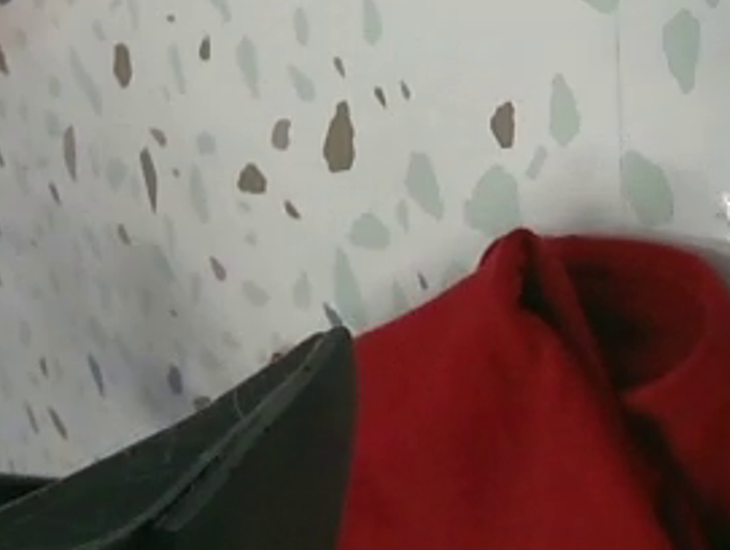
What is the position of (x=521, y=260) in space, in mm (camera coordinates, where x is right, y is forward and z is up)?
(35, 233, 3)

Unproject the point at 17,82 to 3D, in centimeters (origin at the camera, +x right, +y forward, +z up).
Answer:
(-15.7, 52.0, 8.9)

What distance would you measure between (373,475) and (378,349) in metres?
0.043

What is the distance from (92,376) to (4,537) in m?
0.484

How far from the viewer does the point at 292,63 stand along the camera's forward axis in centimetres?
33.4

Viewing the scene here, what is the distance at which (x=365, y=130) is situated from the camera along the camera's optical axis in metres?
0.314

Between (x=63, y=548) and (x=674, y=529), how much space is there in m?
0.171

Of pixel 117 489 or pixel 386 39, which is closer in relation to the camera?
pixel 117 489

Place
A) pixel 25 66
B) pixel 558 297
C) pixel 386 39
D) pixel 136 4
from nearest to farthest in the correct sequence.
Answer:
pixel 558 297
pixel 386 39
pixel 136 4
pixel 25 66

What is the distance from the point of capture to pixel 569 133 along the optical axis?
0.248 metres

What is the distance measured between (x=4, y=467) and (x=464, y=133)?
0.551 metres

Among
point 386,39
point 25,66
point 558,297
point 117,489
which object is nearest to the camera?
point 117,489

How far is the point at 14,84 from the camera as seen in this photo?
0.525 meters

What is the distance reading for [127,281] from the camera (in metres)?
0.486

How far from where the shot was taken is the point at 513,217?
273mm

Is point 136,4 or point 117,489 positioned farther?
point 136,4

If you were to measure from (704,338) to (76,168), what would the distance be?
1.145 ft

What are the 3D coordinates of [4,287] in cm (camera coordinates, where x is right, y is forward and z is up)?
(-19.4, 62.9, -0.6)

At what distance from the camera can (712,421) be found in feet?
0.698

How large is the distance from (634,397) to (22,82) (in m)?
0.382

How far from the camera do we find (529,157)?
0.858 feet

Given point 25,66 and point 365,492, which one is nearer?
point 365,492

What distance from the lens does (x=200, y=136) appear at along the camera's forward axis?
39.5 cm
